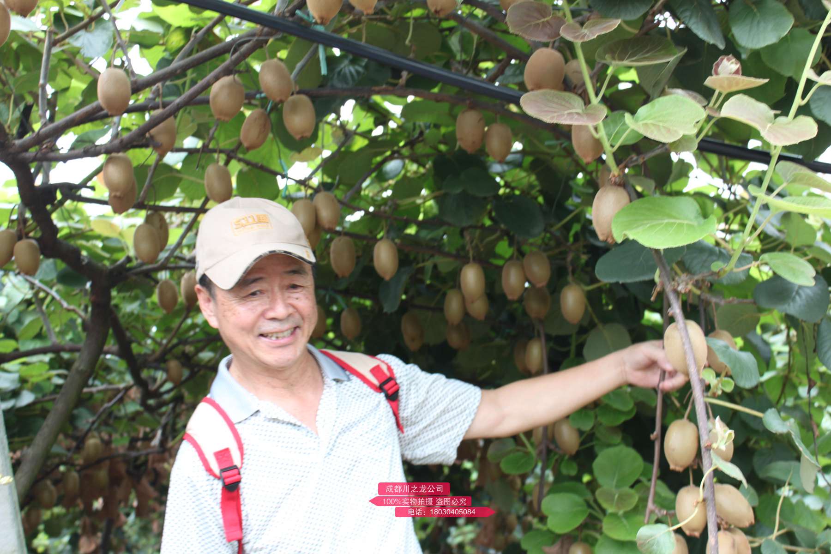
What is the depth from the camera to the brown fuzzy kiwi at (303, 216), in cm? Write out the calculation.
Opposite edges: (296, 200), (314, 229)
True size across the view ≈ 6.4 cm
Apparent size = √((314 - 296)² + (229 - 200)²) = 34 px
Focal length ≈ 800 px
Distance from the camera = focal length × true size / apparent size = 800 × 6.4 / 34 = 150.6 cm
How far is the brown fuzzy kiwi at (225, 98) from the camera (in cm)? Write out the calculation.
Opposite edges: (227, 75), (227, 121)
True size across the view ≈ 7.5 cm
Apparent size = 121 - 75 = 46 px
Distance from the camera = focal length × true size / apparent size = 800 × 7.5 / 46 = 130.4 cm
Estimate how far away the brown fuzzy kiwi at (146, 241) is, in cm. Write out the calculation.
Opposite edges: (146, 223), (146, 263)
True size across the view ≈ 8.0 cm
Apparent size = 263 - 223 = 40 px
Distance from the camera = focal length × true size / apparent size = 800 × 8.0 / 40 = 160.0 cm
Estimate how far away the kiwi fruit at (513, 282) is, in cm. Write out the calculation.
Opposite edges: (514, 259), (514, 301)
True size across the view ≈ 8.6 cm
Apparent size = 301 - 259 = 42 px
Distance from the camera = focal length × true size / apparent size = 800 × 8.6 / 42 = 163.8 cm
